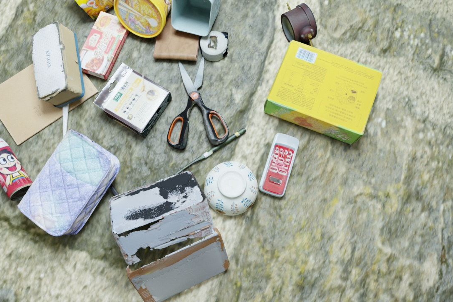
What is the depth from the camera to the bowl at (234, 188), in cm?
78.4
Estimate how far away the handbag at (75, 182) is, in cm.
77.3
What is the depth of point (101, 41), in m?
0.88
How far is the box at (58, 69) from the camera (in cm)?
83.3
